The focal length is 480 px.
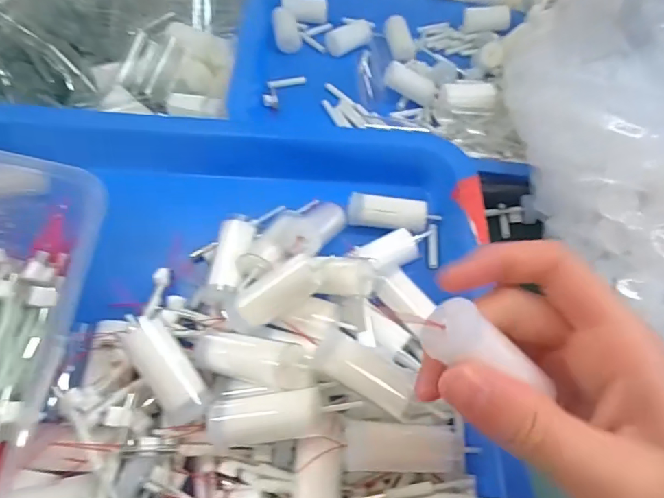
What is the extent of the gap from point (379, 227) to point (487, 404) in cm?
16.9

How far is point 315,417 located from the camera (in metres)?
0.214

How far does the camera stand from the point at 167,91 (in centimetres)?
38.6

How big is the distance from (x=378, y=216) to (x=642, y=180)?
14.8cm

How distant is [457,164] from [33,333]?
0.802 ft

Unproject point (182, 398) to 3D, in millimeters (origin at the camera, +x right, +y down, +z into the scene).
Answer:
(-67, 67, 222)

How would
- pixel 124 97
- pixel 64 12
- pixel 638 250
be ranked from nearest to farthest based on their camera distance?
pixel 638 250 < pixel 124 97 < pixel 64 12

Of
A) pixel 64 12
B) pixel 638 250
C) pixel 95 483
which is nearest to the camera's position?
pixel 95 483

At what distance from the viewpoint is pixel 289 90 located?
38.3 cm

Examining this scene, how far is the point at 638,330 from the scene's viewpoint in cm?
14.2

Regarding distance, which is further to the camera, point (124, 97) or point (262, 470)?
point (124, 97)

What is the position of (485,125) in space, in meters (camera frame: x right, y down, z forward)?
(0.123, -0.099, 0.375)

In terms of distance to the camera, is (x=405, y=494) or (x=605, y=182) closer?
(x=405, y=494)

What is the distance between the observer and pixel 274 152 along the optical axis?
32.7 centimetres

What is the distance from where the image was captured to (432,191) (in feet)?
1.056

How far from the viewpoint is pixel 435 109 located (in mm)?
387

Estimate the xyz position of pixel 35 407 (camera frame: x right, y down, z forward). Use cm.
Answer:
(-13.0, 6.9, 22.2)

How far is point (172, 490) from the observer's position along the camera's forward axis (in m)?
0.219

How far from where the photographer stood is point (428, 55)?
430 millimetres

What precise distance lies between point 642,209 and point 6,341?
315 millimetres

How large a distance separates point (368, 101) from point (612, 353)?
29.0 centimetres

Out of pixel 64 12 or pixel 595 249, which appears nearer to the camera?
pixel 595 249

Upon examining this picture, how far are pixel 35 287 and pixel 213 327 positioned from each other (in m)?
0.082
